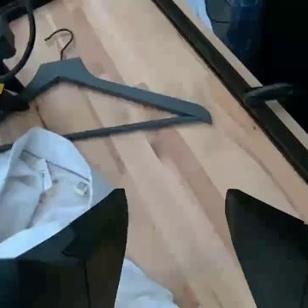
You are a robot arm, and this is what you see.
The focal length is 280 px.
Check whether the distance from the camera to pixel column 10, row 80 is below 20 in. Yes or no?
yes
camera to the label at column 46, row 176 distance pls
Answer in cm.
roughly 36.7 cm
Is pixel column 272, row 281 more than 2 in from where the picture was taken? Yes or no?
yes
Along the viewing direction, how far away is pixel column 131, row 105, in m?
roughly 0.412 m
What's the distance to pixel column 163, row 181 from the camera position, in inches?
roughly 14.0 in
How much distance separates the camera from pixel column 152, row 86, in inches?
roughly 16.6 in
